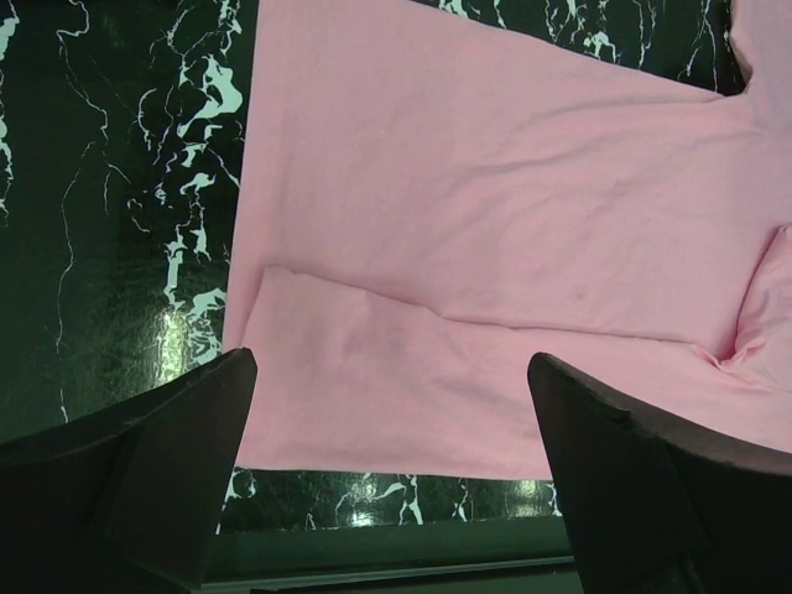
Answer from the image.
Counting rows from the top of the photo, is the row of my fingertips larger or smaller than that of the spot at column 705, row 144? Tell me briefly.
The row number is larger for the fingertips.

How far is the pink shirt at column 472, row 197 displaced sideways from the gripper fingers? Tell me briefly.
Best guess: 5.6 cm right.

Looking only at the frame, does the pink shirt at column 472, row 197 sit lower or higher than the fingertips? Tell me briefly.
In the frame, the pink shirt at column 472, row 197 appears higher than the fingertips.

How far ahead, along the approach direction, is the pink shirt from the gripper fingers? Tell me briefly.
21.0 cm along the approach axis.

